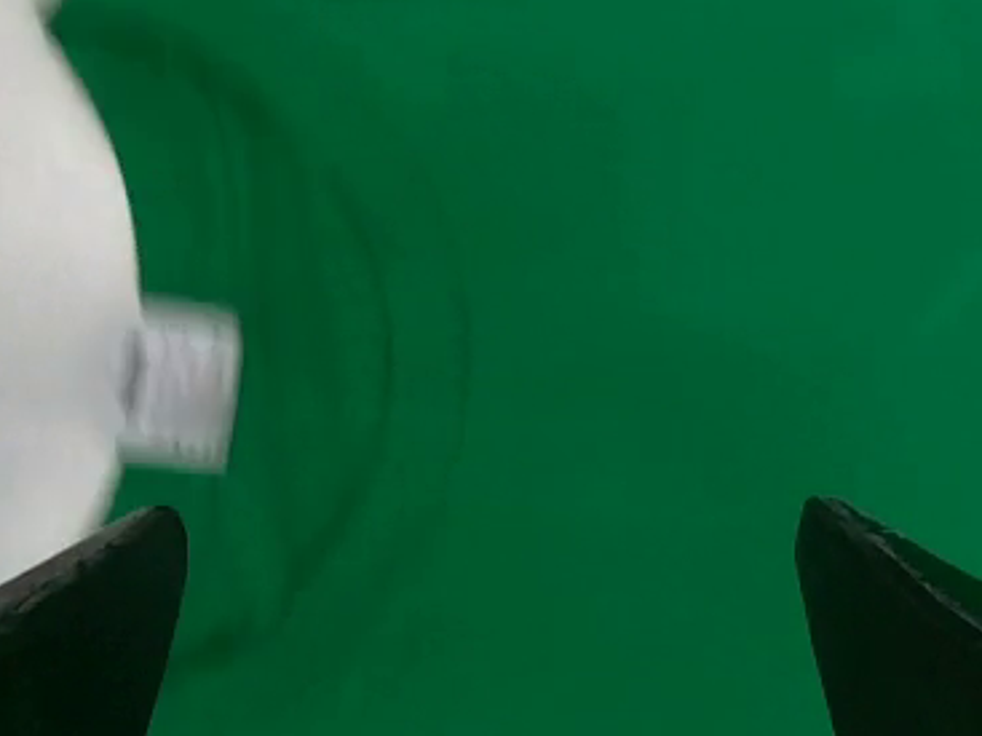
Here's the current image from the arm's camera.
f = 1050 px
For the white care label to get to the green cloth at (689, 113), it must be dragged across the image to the right.
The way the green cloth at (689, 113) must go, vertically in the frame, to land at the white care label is down.
